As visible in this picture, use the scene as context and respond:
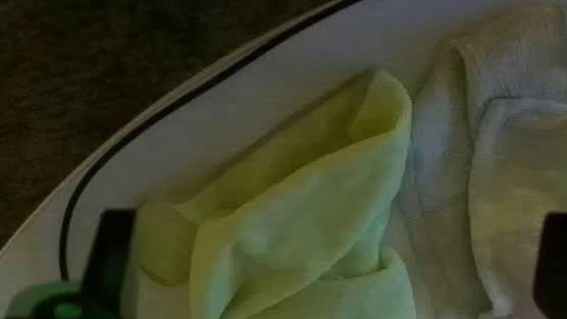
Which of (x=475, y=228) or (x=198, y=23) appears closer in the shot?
(x=475, y=228)

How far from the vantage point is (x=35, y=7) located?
126.8 centimetres

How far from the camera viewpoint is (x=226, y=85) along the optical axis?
546 millimetres

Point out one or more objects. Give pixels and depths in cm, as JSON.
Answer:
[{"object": "off-white towel", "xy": [532, 190], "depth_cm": 55.7}, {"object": "pale green towel", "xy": [303, 266], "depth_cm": 55.7}]

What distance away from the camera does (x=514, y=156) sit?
0.559 meters

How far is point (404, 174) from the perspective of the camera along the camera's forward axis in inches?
22.60

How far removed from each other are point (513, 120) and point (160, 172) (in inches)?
10.09

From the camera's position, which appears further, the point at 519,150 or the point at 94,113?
the point at 94,113

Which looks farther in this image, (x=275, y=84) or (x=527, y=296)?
(x=527, y=296)

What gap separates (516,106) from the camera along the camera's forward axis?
0.539m

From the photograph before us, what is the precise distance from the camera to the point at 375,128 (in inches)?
20.72

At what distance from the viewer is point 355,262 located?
0.577m

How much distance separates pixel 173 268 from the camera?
1.927ft

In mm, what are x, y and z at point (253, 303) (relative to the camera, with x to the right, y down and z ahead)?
(-24, 109, 575)

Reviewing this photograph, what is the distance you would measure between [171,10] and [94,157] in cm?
78.6

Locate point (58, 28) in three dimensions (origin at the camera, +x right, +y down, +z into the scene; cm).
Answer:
(-39.9, -23.3, 128.4)

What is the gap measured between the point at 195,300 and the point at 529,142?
0.271 m

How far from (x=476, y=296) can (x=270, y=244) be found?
178 mm
